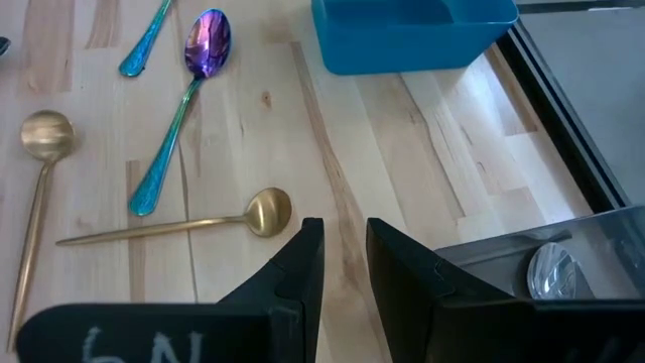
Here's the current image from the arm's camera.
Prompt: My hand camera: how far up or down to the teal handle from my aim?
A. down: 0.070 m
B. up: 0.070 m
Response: B

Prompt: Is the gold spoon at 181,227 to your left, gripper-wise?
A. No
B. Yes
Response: B

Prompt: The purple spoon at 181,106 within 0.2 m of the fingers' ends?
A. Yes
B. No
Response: B

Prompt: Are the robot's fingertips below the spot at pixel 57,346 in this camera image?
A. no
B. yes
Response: A

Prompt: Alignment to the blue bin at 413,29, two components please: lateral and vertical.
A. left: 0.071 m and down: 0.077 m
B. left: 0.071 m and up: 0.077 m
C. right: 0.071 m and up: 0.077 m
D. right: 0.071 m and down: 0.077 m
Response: C

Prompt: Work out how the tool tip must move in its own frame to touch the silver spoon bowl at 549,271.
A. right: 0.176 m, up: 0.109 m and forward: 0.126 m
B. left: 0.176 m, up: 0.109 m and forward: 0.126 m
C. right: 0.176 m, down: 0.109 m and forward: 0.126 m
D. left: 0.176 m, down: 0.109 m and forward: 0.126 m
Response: C

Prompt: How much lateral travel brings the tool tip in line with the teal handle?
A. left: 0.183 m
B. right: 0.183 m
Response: A

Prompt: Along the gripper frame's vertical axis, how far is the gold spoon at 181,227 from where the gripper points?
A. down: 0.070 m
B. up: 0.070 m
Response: A

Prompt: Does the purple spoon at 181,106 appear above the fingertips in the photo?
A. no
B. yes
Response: B

